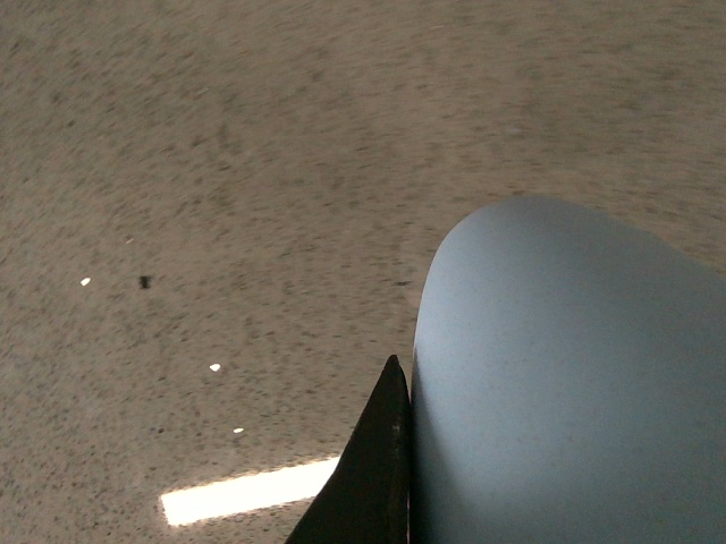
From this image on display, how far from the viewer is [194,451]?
0.824 ft

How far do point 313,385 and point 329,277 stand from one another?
5.9 centimetres

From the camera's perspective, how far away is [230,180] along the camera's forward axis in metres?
0.229

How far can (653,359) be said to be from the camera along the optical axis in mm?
63

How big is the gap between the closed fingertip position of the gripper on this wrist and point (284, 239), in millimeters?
145

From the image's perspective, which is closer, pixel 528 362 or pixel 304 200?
pixel 528 362

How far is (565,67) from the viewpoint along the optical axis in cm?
21.3

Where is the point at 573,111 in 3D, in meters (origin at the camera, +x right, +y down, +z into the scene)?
(0.101, -0.080, 0.215)

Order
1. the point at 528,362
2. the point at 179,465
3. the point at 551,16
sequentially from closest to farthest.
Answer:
the point at 528,362, the point at 551,16, the point at 179,465

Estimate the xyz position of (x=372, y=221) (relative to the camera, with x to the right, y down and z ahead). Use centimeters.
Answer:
(0.5, -2.9, 22.8)

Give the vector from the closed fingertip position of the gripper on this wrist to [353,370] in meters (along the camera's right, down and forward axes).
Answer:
(-0.014, 0.027, 0.137)

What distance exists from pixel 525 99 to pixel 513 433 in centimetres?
19.4

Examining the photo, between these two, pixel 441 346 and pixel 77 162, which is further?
pixel 77 162

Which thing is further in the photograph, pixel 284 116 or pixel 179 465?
pixel 179 465

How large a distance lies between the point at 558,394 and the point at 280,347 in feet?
0.622

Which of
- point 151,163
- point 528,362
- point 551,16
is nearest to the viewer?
point 528,362

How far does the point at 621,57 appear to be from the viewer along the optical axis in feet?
0.690

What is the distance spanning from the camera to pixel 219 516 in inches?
10.07

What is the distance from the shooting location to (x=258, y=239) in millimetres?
232

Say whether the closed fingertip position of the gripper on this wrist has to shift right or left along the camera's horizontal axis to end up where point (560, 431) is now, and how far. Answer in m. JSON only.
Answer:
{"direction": "right", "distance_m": 0.018}

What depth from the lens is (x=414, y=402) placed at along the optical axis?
8.3 cm

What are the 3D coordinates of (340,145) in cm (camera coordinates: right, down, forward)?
(-1.1, -6.6, 22.4)

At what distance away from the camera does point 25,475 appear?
10.25 inches

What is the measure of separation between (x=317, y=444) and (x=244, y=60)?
202 millimetres

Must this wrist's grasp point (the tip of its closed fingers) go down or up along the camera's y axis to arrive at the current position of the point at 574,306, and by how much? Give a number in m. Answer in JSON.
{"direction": "up", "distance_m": 0.017}

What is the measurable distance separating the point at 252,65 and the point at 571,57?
153mm

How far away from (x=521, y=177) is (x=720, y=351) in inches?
6.74
